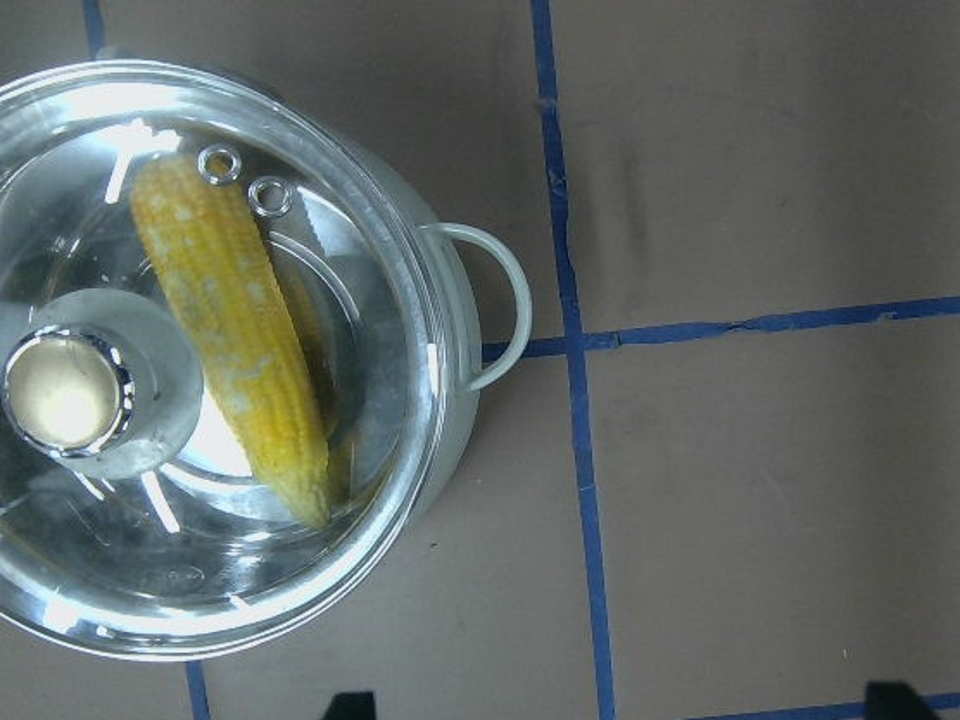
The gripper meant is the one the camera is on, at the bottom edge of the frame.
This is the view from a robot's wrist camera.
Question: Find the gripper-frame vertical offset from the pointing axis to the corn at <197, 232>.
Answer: up by 11.6 cm

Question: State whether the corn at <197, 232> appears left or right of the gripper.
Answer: left

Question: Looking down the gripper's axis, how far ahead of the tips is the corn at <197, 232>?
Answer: 20.5 cm

